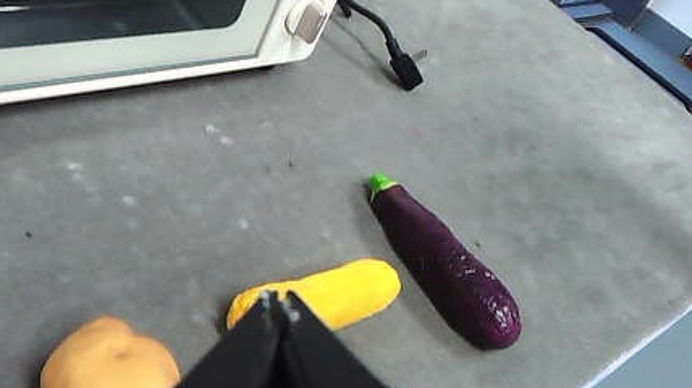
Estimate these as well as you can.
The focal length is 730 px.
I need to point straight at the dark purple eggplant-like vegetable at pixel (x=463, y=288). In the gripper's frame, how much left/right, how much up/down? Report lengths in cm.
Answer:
right: 12.7 centimetres / down: 18.7 centimetres
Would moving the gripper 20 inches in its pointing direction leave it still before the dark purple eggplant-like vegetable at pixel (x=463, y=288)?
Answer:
no
